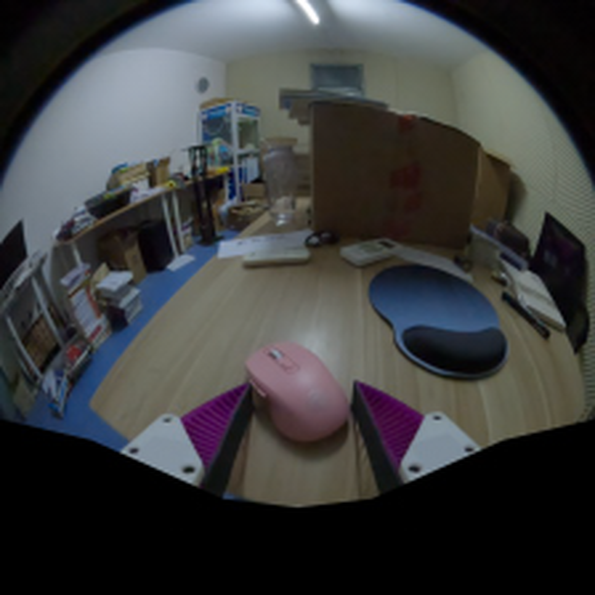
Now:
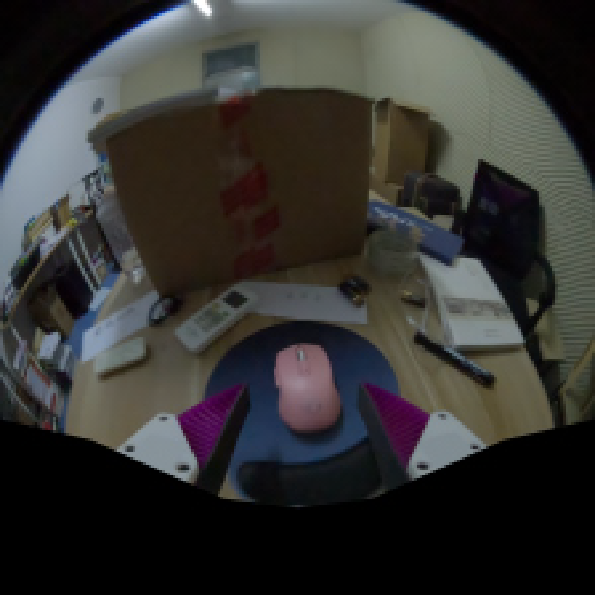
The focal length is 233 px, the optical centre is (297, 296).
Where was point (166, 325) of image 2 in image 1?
[323, 248]
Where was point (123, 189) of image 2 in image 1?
[318, 143]
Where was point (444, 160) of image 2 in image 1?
[520, 212]
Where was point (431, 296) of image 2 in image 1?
[510, 280]
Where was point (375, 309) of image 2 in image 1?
[477, 277]
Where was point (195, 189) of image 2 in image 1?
[375, 162]
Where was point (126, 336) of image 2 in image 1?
[278, 248]
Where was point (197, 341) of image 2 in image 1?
[362, 256]
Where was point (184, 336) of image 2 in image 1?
[351, 252]
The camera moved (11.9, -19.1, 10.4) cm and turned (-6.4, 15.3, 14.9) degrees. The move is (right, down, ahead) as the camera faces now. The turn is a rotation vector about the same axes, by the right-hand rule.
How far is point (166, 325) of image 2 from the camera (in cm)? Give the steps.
Same point in image 1: (323, 248)
Lens distortion: too large to triangulate
Estimated depth: about 34.4 cm
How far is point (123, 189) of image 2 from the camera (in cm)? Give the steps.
Same point in image 1: (318, 143)
Lens distortion: too large to triangulate
Estimated depth: about 24.1 cm
